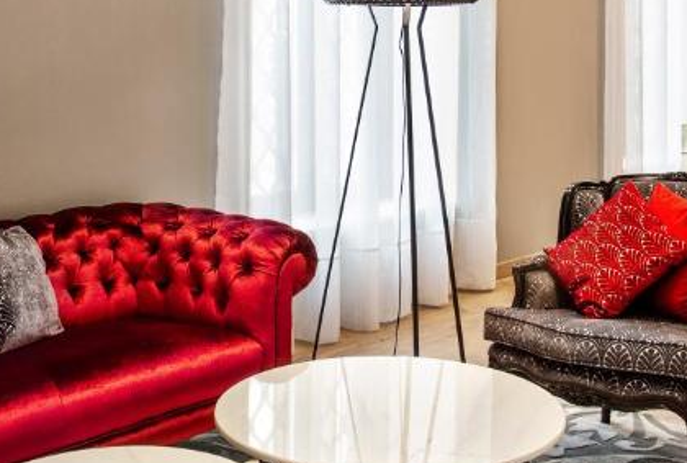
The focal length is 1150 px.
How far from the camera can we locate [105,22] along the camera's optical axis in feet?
14.1

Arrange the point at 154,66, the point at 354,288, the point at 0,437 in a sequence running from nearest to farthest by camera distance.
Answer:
the point at 0,437
the point at 154,66
the point at 354,288

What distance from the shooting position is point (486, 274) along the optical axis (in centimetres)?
616

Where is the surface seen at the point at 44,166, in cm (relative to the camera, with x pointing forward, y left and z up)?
(419, 109, 24)

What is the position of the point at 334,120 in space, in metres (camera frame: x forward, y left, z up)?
(5.18, 0.04, 0.50)

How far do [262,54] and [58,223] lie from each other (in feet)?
4.21

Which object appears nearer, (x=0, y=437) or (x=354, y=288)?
(x=0, y=437)

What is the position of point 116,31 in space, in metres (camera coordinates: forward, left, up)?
(4.35, 0.86, 0.76)

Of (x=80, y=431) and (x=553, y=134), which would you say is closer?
(x=80, y=431)

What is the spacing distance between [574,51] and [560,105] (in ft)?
1.18

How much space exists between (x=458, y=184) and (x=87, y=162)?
2.33m

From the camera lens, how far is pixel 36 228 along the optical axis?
12.9 feet

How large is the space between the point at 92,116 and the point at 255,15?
88cm

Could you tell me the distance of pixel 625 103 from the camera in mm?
7292

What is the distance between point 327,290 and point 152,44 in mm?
1252

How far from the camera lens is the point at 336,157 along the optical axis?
206 inches

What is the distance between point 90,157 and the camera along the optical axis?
4333 millimetres

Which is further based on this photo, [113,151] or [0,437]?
[113,151]

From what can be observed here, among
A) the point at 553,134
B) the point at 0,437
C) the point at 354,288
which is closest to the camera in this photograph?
the point at 0,437

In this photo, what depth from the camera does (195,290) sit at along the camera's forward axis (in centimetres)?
392

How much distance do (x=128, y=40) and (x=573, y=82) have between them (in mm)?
3389

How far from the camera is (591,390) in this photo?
11.6 feet

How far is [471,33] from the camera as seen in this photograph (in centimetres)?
602
